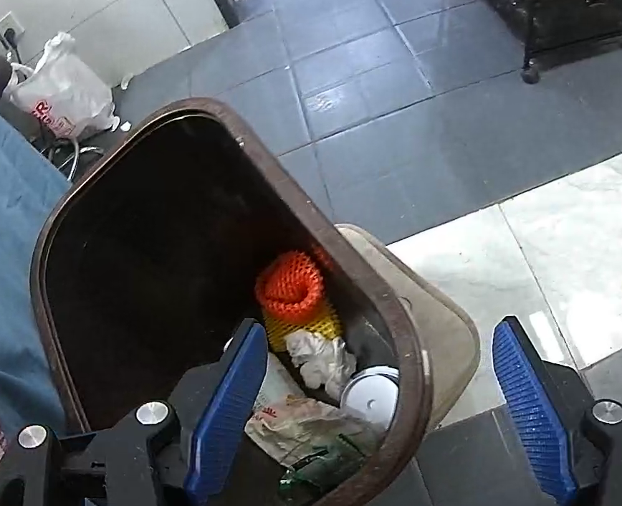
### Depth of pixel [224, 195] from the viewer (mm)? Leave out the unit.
397

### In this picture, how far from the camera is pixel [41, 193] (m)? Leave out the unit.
0.484

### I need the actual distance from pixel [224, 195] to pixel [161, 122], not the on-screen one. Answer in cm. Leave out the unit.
9.8

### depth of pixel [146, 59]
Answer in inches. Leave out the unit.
50.4

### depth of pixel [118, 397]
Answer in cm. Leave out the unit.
31.3

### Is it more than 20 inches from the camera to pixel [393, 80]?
yes

